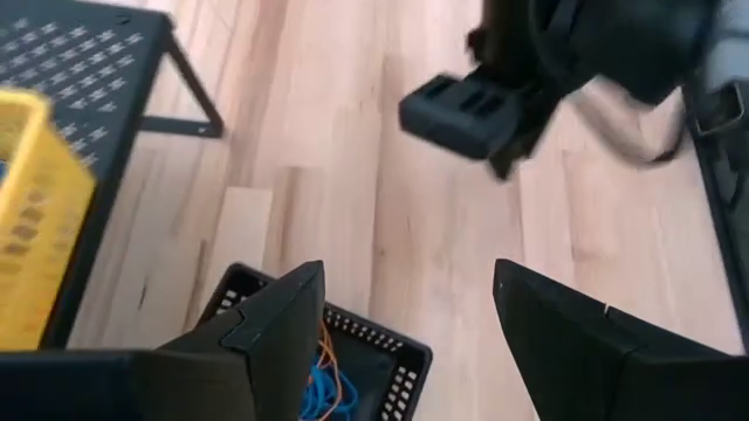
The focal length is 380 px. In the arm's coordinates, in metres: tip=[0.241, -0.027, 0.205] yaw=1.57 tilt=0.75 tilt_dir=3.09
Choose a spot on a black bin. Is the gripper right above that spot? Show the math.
Black bin: at (350, 358)
Spot straight below the gripper: (382, 334)
Error right in the picture ~ -0.023 m
Error up in the picture ~ -0.014 m
Picture right, in the arm's axes = (cos(yaw), sin(yaw)) = (cos(1.57), sin(1.57)) = (0.001, 1.000)
Picture up, in the arm's axes = (-sin(yaw), cos(yaw)) = (-1.000, 0.001)
Move = error right * picture right + error up * picture up = -0.023 * (0.001, 1.000) + (-0.014) * (-1.000, 0.001) = (0.014, -0.023) m
New position = tip + move = (0.241, -0.027) + (0.014, -0.023) = (0.255, -0.050) m
Length of the move = sqrt(0.014**2 + (-0.023)**2) = 0.027 m
Lined up (within 0.02 m)? 0.027 >= 0.02, so no
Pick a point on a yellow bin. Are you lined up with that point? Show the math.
Yellow bin: at (33, 222)
Spot straight below the gripper: (382, 334)
Error right in the picture ~ -0.146 m
Error up in the picture ~ 0.030 m
Picture right, in the arm's axes = (cos(yaw), sin(yaw)) = (cos(1.57), sin(1.57)) = (0.001, 1.000)
Picture up, in the arm's axes = (-sin(yaw), cos(yaw)) = (-1.000, 0.001)
Move = error right * picture right + error up * picture up = -0.146 * (0.001, 1.000) + 0.030 * (-1.000, 0.001) = (-0.030, -0.146) m
New position = tip + move = (0.241, -0.027) + (-0.030, -0.146) = (0.211, -0.173) m
Length of the move = sqrt((-0.030)**2 + (-0.146)**2) = 0.149 m
Lined up (within 0.02 m)? 0.149 >= 0.02, so no
